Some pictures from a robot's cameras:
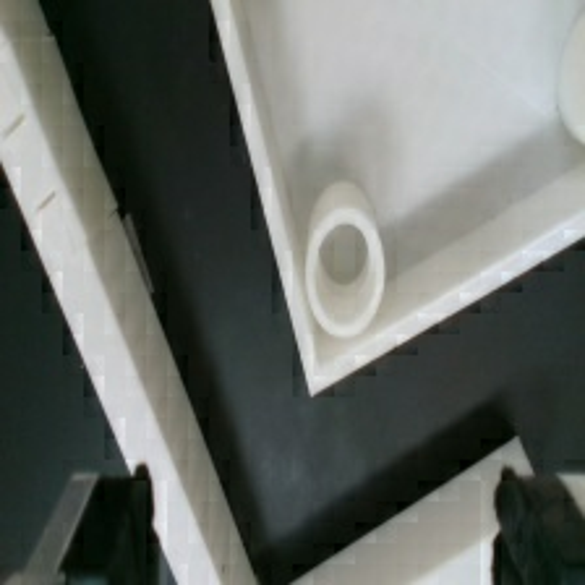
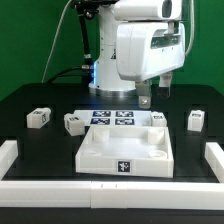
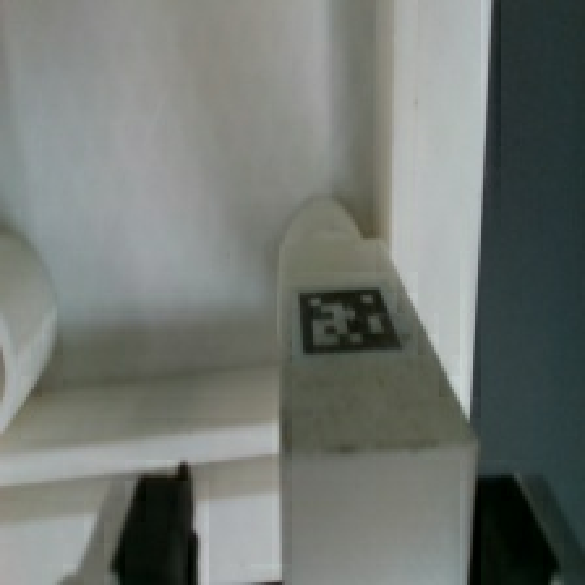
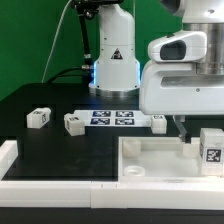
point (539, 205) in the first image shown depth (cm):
18
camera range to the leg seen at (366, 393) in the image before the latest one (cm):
8
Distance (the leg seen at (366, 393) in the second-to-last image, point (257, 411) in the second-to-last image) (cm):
7
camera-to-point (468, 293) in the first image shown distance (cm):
17
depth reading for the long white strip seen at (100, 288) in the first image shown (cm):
18
